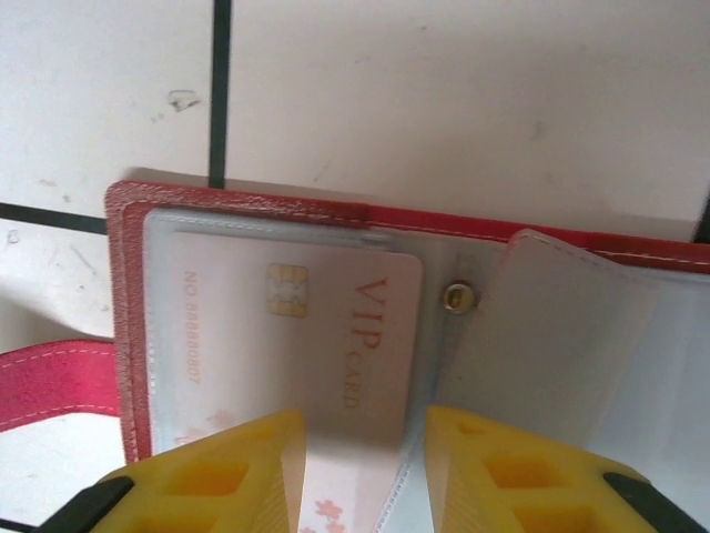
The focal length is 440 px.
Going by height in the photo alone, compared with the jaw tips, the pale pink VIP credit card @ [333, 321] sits higher.
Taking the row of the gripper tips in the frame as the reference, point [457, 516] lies below it.
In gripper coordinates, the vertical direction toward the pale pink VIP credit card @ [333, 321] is up.
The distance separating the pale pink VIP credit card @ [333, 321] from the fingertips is 1.0 inches.
